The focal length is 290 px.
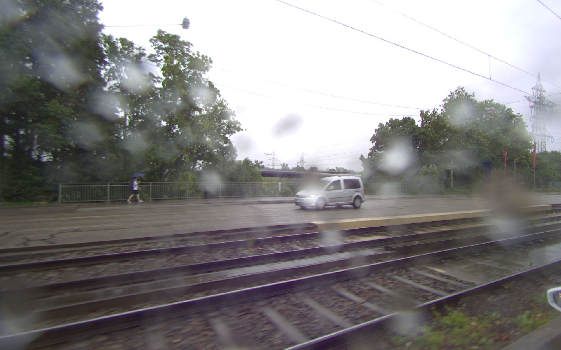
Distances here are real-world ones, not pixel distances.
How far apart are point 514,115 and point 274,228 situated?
45.3 meters

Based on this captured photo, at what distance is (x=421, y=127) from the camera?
4226cm

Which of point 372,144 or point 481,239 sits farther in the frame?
point 372,144

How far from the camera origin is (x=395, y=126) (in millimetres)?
42834

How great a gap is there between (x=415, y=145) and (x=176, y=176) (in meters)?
32.5

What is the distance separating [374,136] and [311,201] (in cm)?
3331

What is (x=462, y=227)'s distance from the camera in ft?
31.4

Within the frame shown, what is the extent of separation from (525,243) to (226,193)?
18.7 m

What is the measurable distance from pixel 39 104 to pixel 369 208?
18302mm

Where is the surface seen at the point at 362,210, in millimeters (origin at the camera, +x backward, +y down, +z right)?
(-13868, 1553, 3855)

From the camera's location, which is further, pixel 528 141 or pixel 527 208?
pixel 528 141

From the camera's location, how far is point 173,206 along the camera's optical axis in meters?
16.2

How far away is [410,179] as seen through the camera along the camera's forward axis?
38757mm

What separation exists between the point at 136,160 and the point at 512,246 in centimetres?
1980

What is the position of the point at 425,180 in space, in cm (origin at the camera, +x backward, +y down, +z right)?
(-3638, 45, 1808)

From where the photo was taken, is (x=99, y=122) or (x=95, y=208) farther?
(x=99, y=122)

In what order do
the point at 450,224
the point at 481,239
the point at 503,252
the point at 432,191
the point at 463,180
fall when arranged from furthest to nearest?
the point at 463,180, the point at 432,191, the point at 450,224, the point at 481,239, the point at 503,252

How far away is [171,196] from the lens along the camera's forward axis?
23387 millimetres

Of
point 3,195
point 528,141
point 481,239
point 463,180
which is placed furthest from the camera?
point 463,180

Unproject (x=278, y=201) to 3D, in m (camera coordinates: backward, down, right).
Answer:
(-20.02, 1.60, -0.31)

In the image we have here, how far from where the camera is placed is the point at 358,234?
8.78m

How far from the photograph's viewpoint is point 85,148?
58.8 ft

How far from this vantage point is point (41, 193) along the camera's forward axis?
660 inches
